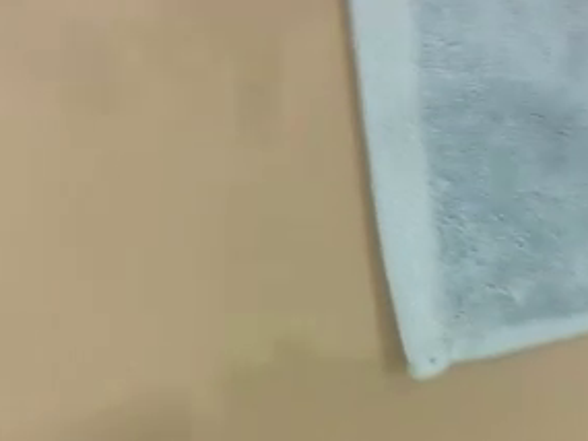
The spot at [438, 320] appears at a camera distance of 0.242 meters.
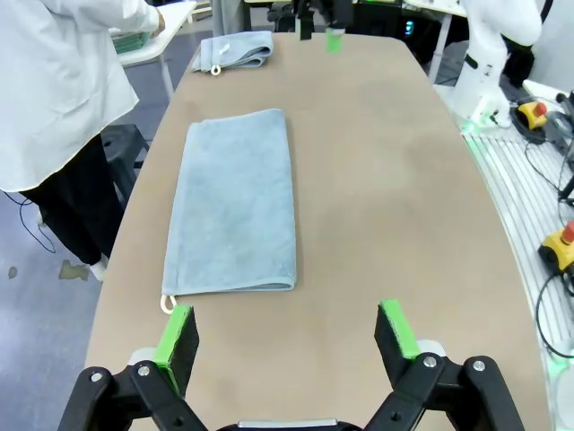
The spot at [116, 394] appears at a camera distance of 0.084 meters.
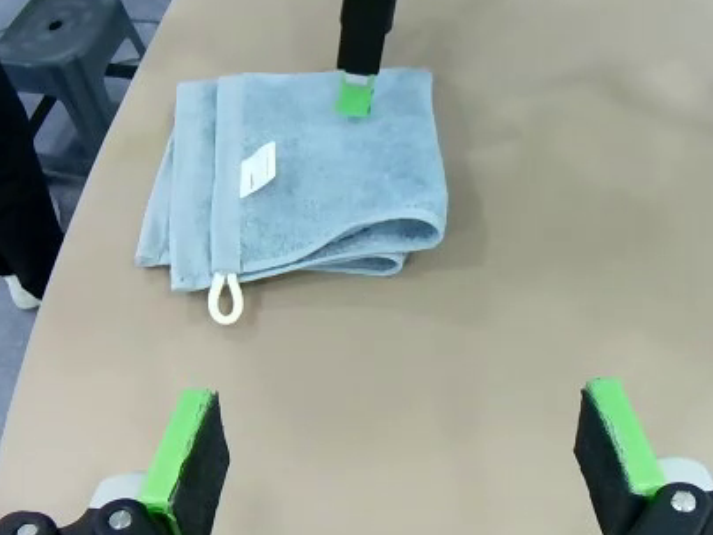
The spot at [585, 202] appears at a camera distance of 0.440 meters.
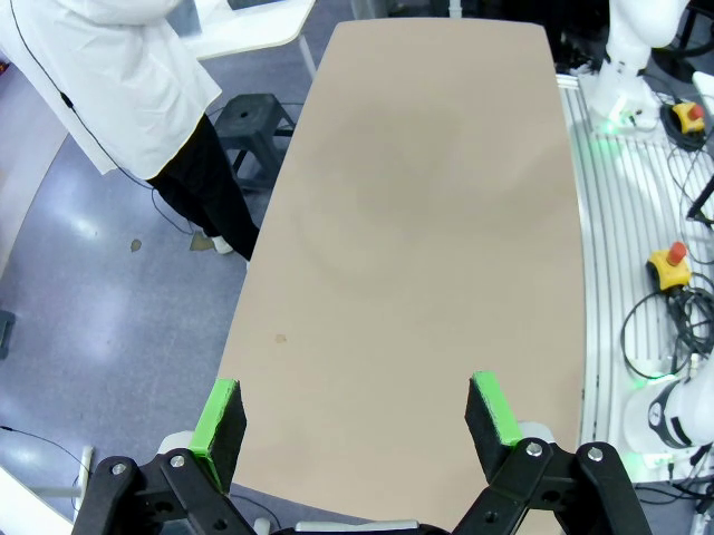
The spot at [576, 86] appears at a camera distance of 0.958 meters.
